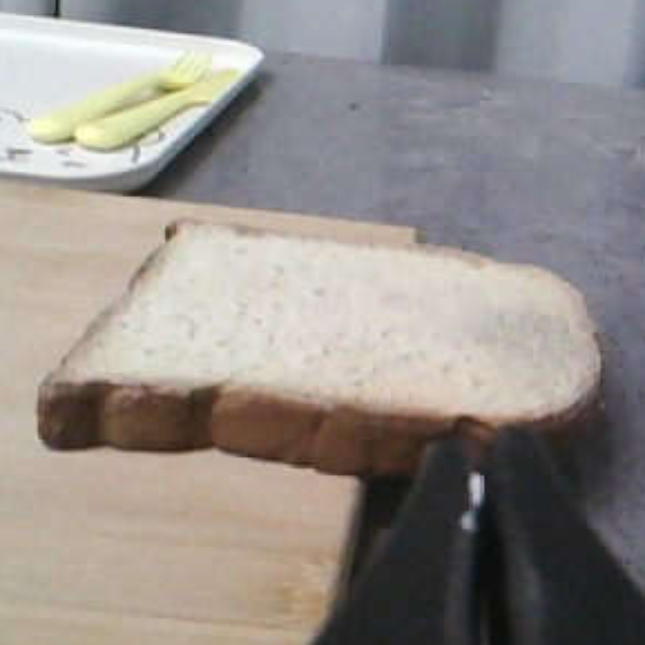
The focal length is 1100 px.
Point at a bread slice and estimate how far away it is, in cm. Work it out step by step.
Position in the image: (329, 355)
Opposite edges: (85, 331), (598, 378)
Apparent size = √((598 - 85)² + (378 - 331)²) = 515 px
Physical size ≈ 13.6 cm
Distance = focal length × physical size / apparent size = 1100 × 13.6 / 515 = 29.0 cm
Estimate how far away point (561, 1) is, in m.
0.755
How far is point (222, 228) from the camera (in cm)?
35.5
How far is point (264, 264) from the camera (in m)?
0.335
